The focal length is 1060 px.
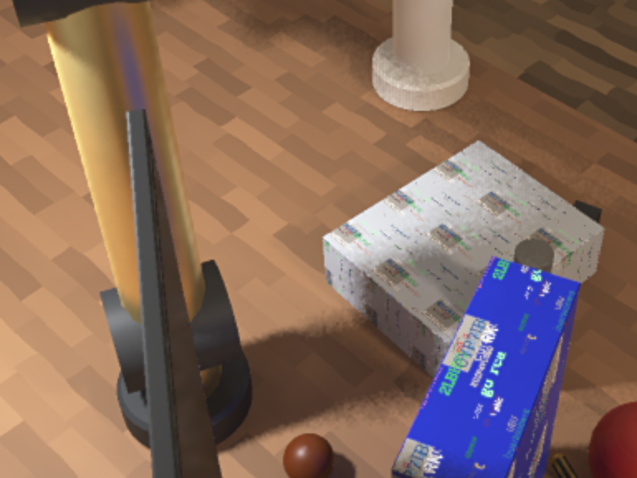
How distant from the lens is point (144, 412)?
84.9 cm

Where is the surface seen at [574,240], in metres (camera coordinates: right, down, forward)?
(0.226, 0.002, 0.914)

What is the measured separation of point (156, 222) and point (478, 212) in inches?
21.90

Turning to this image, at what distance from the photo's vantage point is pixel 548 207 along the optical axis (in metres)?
0.943

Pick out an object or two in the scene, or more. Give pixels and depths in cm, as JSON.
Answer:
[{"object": "box", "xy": [483, 432], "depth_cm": 59.2}]

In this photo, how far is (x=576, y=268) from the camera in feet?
3.057

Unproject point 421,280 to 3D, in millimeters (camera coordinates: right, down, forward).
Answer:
(87, 35, 892)

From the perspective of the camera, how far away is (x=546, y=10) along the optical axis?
264.2cm

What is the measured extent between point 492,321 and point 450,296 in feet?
0.764

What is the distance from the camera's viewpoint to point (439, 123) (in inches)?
44.20

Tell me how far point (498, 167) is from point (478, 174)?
21 mm

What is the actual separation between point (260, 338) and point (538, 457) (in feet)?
0.971

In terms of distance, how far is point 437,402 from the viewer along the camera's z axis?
60.7 cm

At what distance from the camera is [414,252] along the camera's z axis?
91.4cm

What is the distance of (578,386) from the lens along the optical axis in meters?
0.882
